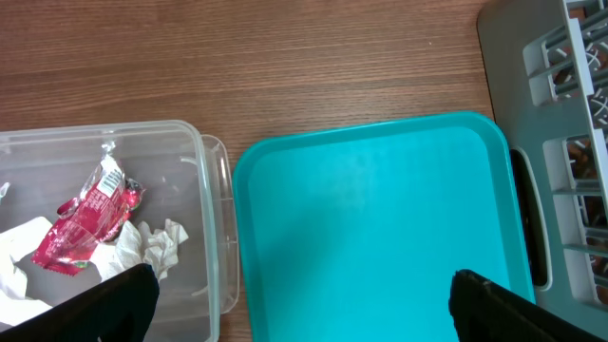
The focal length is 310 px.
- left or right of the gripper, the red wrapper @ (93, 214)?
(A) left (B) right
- (A) left
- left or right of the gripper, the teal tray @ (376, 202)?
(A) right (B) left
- (A) right
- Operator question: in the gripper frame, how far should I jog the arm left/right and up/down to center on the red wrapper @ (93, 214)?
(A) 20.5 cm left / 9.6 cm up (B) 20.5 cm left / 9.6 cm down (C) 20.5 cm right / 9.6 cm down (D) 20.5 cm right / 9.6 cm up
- (B) 20.5 cm left / 9.6 cm down
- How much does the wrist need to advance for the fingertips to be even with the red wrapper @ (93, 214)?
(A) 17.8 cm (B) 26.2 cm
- (A) 17.8 cm
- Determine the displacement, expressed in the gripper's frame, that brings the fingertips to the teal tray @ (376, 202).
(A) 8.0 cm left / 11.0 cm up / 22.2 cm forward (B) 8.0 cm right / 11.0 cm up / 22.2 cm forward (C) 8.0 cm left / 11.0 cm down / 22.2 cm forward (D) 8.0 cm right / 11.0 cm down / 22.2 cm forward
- (D) 8.0 cm right / 11.0 cm down / 22.2 cm forward
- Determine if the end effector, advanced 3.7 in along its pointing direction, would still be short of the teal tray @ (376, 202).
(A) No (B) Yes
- (B) Yes
